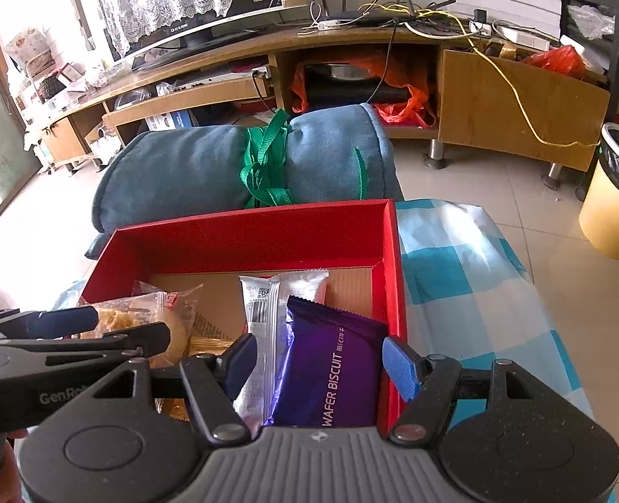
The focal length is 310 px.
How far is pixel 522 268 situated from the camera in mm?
242

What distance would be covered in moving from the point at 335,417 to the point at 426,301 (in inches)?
4.89

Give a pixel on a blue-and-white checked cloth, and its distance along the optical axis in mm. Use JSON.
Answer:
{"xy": [461, 271], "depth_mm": 253}

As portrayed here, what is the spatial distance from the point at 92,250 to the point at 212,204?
17.1cm

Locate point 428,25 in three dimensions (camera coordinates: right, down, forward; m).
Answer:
(0.278, -0.548, 0.554)

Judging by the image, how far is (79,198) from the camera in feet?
3.869

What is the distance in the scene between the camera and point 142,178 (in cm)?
30.9

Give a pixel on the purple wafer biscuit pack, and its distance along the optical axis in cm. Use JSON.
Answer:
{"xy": [337, 371], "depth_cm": 19.2}

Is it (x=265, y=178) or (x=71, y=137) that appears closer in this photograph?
(x=265, y=178)

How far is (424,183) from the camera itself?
2.541 ft

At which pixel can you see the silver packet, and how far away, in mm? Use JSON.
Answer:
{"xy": [266, 333], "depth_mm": 209}

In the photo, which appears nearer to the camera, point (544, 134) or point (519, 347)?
point (519, 347)

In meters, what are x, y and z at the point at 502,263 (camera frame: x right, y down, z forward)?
(0.174, 0.009, 0.240)

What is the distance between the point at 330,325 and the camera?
0.687ft

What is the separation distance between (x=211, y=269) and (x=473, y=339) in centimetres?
25.4

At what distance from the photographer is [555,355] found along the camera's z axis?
0.570 ft

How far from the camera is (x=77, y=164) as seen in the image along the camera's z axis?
1424 mm

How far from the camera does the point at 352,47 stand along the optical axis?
657 millimetres

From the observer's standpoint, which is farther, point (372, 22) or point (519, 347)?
point (372, 22)

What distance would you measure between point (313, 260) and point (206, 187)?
0.141 metres
